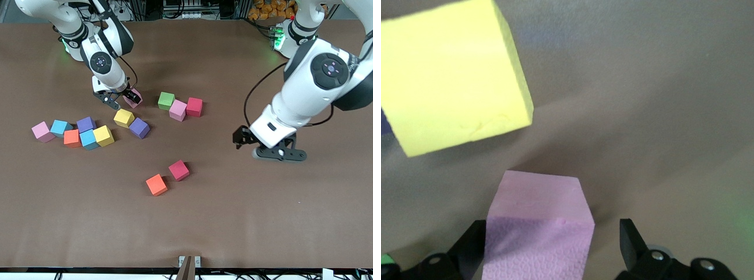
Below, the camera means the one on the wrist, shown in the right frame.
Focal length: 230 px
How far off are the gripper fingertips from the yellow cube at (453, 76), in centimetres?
11.6
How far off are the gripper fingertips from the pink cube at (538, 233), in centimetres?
3.8
